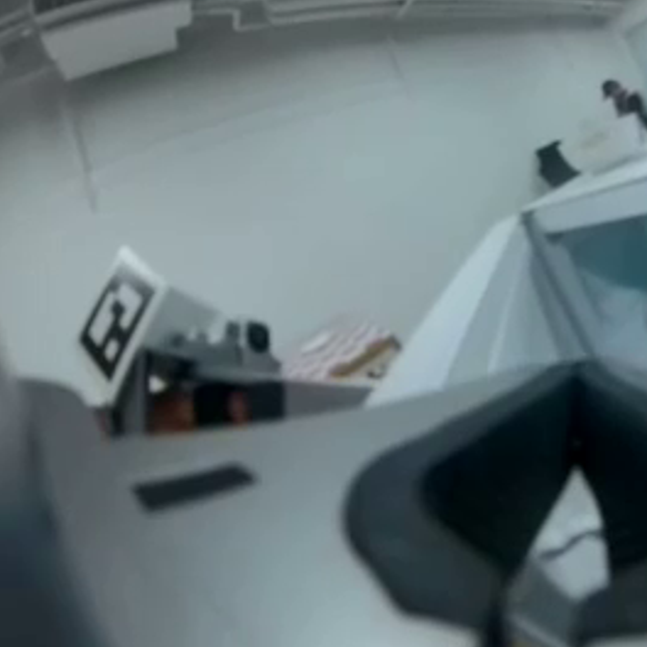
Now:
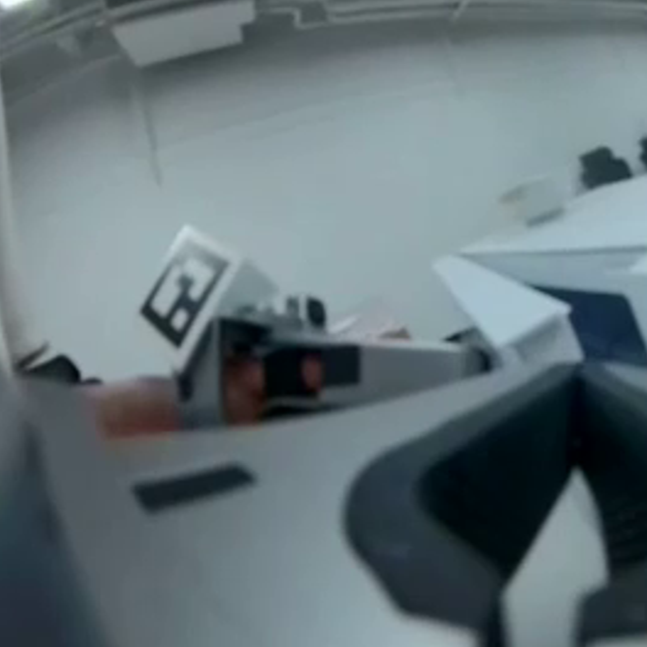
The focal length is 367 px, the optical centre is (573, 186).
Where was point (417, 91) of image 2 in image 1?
[364, 93]
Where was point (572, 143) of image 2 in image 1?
[520, 142]
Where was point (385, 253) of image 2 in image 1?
[343, 265]
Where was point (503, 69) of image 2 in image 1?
[450, 68]
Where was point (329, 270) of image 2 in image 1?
[273, 289]
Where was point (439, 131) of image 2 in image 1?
[389, 133]
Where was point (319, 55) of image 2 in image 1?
[259, 58]
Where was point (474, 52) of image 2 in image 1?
[419, 51]
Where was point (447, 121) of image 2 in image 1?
[396, 122]
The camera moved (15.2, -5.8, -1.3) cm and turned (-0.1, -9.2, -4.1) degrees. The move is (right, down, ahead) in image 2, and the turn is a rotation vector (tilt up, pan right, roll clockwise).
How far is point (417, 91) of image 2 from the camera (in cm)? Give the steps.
Same point in image 1: (364, 93)
Lens distortion: too large to triangulate
Estimated depth ≈ 319.5 cm
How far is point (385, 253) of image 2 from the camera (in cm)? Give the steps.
Same point in image 1: (343, 265)
Lens distortion: too large to triangulate
Estimated depth ≈ 277.1 cm
